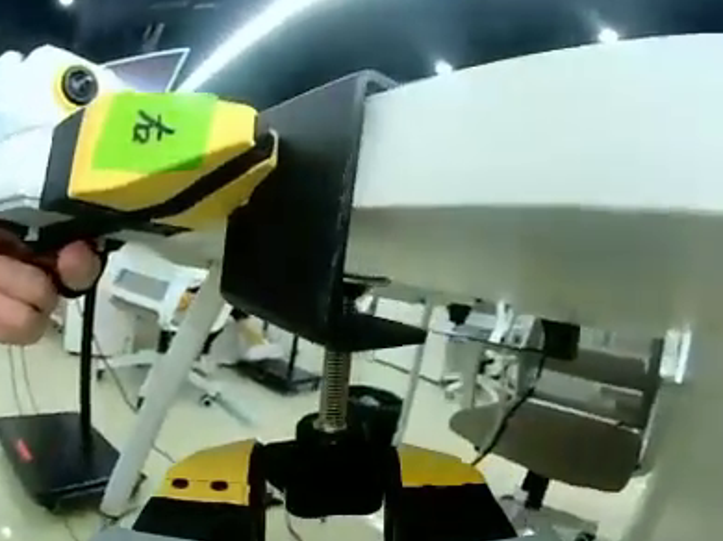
Given the white desk at (610, 163) and the black floor stand at (63, 451), return the one closer to the camera.
the white desk
Given pixel (80, 178) and pixel (651, 136), return the one closer to the camera.
pixel (651, 136)
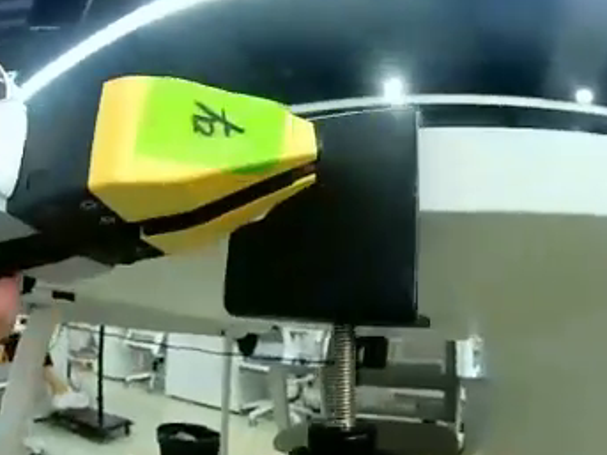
Given pixel (384, 319) and pixel (480, 121), return the one closer to the camera.
pixel (384, 319)
Given the green label at (207, 128) and pixel (581, 98), return the one closer to the camera.
the green label at (207, 128)
